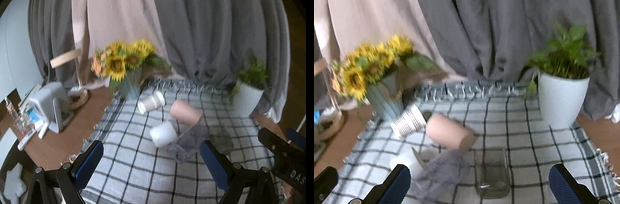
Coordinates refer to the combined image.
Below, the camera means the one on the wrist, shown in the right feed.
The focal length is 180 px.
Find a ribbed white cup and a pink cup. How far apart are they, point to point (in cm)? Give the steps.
Ribbed white cup: at (409, 123), depth ≈ 48.6 cm
Pink cup: at (451, 134), depth ≈ 41.3 cm
Gap across the image ≈ 13.4 cm
Depth gap = 48.6 - 41.3 = 7.3 cm
Distance = √(gap across the image² + depth gap²) = √(13.4² + 7.3²) = 15.3 cm
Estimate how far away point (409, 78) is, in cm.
63.2
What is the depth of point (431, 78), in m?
0.67
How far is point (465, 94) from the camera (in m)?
0.64
